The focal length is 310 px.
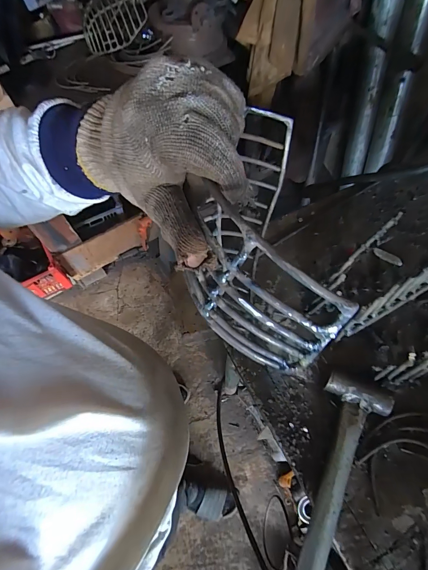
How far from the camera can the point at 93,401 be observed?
0.231 metres

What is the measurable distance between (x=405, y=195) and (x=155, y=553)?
2.073ft

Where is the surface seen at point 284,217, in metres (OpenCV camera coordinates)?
(0.108, -0.103, 0.476)

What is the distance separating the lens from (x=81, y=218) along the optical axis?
131.5 cm

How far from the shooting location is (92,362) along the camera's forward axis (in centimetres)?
25.4

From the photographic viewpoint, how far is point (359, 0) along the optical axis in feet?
3.028

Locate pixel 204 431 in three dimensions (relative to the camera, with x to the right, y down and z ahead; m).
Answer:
(-0.038, 0.560, 1.152)

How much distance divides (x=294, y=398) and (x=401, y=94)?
1.011 metres

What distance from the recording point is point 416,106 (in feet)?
3.070

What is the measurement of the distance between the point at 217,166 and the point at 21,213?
0.749ft

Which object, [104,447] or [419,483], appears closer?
[104,447]

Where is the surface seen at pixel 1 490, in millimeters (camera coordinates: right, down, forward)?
(-127, 123, 179)

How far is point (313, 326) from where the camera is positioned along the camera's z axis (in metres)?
0.169

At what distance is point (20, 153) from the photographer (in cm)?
24.6

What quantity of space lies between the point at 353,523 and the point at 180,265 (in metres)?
0.321

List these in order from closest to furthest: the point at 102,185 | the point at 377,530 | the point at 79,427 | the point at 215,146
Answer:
the point at 215,146 < the point at 79,427 < the point at 102,185 < the point at 377,530

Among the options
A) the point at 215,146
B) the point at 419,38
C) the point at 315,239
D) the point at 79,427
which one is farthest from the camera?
the point at 419,38

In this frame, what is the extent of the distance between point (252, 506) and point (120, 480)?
103.0 centimetres

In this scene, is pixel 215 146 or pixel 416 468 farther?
pixel 416 468

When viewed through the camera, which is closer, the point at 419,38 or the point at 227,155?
the point at 227,155

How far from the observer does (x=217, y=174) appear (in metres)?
0.167

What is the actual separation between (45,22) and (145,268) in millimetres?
959

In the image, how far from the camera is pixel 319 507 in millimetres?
290
